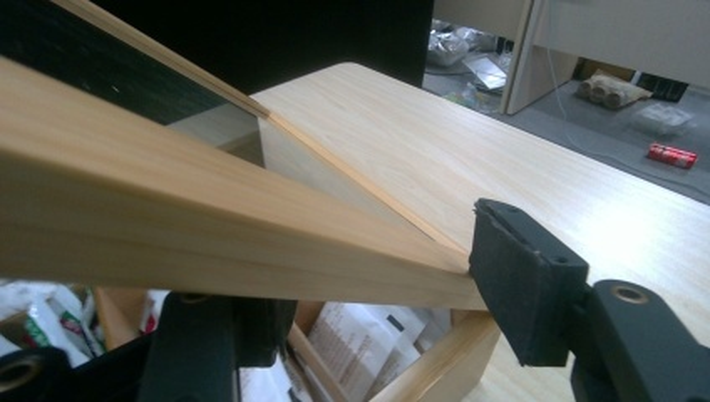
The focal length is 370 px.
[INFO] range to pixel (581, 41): 1.35 meters.
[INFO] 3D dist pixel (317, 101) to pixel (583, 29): 1.32 meters.
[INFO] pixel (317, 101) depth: 0.49 meters.
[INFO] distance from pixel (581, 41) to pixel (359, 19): 0.90 meters.
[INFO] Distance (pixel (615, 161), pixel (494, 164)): 1.32 meters.
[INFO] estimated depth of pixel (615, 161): 1.38 meters.
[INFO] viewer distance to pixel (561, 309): 0.07 meters.
